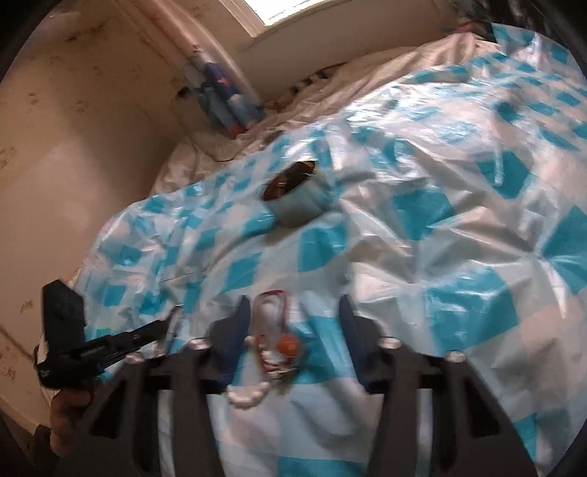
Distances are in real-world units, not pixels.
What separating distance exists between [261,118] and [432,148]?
865 millimetres

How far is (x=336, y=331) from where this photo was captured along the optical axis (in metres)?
0.149

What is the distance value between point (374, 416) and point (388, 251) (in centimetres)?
12.9

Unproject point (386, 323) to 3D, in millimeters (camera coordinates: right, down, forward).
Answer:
(58, 49, 129)

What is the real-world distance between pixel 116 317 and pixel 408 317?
474 mm

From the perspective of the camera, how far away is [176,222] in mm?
581

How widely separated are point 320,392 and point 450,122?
35.3cm

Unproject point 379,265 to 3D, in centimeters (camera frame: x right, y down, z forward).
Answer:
(6.9, 1.6, 17.5)

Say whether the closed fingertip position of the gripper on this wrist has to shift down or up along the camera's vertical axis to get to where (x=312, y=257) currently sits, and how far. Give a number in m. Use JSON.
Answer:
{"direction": "up", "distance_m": 0.025}

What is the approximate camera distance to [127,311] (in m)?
0.341

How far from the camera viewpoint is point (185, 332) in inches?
10.56

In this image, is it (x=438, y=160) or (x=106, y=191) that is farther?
(x=106, y=191)

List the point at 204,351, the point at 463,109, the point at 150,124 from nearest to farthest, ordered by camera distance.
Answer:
the point at 204,351 < the point at 463,109 < the point at 150,124

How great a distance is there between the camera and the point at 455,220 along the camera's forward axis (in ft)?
0.502

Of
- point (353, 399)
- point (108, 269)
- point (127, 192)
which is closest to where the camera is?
point (353, 399)

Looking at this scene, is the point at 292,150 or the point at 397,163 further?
the point at 292,150

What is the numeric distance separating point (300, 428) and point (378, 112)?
505 millimetres

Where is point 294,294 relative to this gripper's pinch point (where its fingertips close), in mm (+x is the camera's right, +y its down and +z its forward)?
(-1, 6, 71)

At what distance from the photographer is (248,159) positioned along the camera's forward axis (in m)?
0.651

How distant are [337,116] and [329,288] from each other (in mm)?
502

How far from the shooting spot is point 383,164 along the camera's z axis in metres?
0.247

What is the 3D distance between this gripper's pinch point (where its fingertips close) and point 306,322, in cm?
4.9

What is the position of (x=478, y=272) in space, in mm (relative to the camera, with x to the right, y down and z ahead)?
(124, 17, 115)

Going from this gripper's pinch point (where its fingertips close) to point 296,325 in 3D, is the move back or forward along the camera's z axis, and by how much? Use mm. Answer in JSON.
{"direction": "forward", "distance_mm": 45}

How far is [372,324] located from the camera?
0.300 ft

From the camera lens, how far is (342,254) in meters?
0.200

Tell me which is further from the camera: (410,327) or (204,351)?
(410,327)
